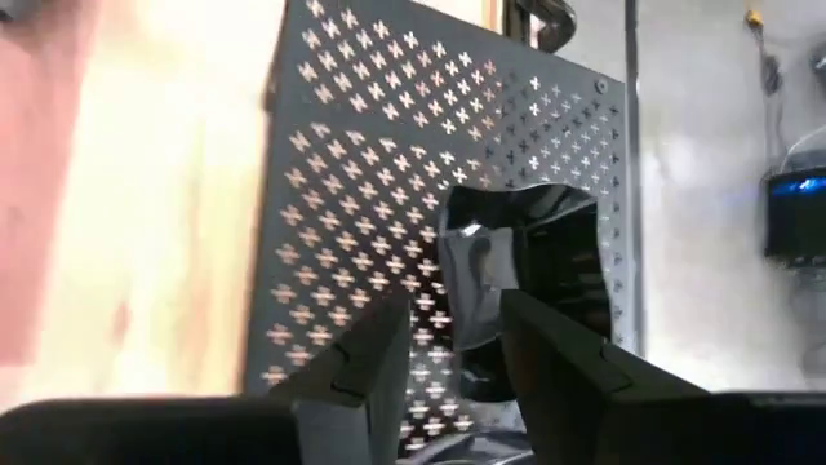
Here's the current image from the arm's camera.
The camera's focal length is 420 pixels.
[INFO] the plate at pixel (529, 252) lateral offset from jaws (inches): right: 1.8
[INFO] forward distance from fingertips along the gripper's pointing direction to the plate at pixel (529, 252) (inches): 4.1
